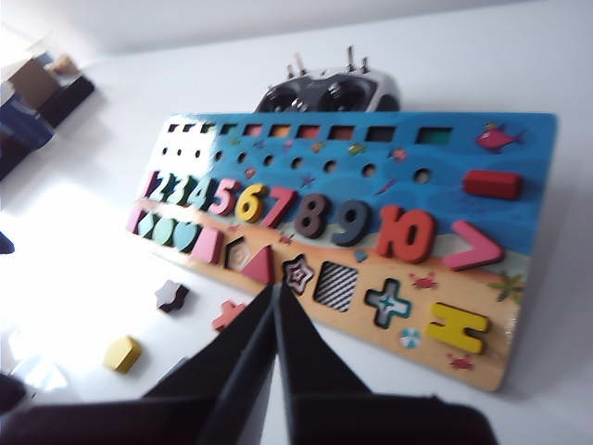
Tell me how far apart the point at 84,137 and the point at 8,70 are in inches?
11.88

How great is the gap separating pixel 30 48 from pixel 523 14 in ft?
4.021

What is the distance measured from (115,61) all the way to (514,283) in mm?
1196

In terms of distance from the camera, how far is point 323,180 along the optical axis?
0.357m

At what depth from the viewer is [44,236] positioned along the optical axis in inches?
26.51

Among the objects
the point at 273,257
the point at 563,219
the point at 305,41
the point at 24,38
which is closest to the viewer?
the point at 563,219

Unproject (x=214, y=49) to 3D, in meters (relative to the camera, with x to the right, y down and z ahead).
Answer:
(-0.178, -0.350, 0.863)

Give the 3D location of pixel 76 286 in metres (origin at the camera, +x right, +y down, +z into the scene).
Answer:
(-0.290, 0.084, 0.545)

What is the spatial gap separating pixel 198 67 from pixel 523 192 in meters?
0.728

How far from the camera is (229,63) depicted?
0.786 metres

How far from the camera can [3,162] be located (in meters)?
0.935

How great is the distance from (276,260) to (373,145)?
0.414 ft

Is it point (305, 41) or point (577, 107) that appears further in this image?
point (305, 41)

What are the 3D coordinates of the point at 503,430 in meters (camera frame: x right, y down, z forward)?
(0.120, 0.124, 0.251)

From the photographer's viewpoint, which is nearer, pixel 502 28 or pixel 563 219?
pixel 563 219

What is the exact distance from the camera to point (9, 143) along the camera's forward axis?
36.77 inches

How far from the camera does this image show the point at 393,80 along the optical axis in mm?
399

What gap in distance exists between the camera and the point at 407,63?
51.4cm

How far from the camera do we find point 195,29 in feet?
2.746

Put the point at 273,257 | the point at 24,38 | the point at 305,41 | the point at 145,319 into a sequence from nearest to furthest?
the point at 273,257 < the point at 145,319 < the point at 305,41 < the point at 24,38

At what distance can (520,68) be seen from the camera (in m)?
0.413

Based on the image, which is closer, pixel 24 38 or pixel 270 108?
pixel 270 108

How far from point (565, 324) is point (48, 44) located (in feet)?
4.493
